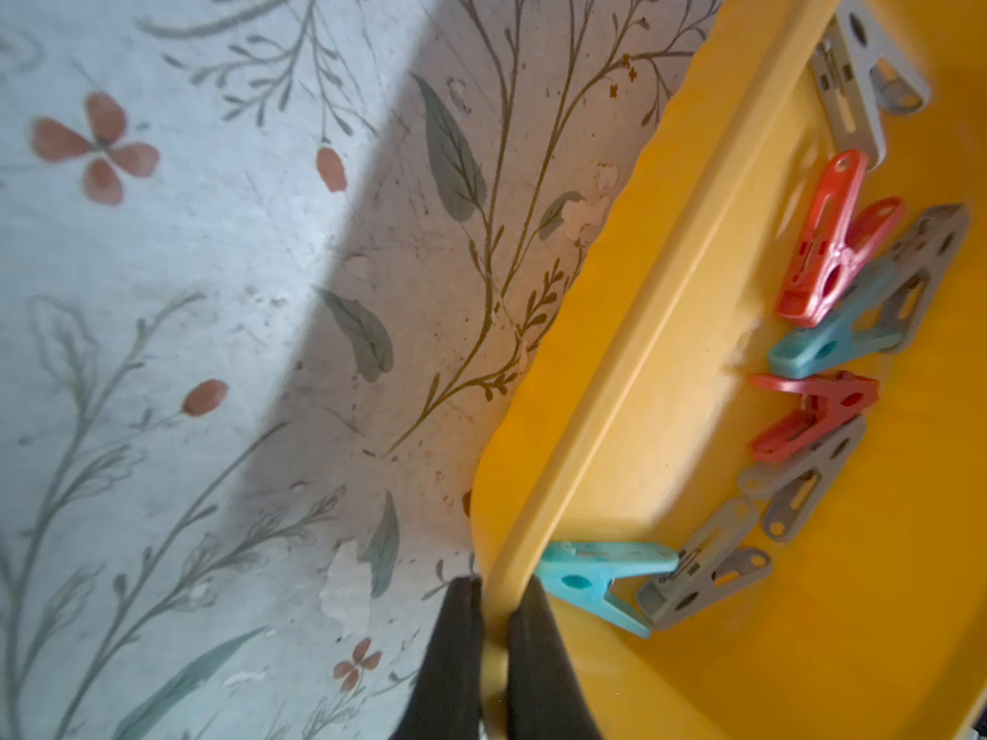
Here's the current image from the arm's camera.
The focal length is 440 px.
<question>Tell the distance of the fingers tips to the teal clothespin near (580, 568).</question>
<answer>The fingertips are 0.054m from the teal clothespin near (580, 568).</answer>
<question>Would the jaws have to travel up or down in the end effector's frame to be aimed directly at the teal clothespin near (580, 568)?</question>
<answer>In the tool frame, the vertical direction toward the teal clothespin near (580, 568) is down.</answer>
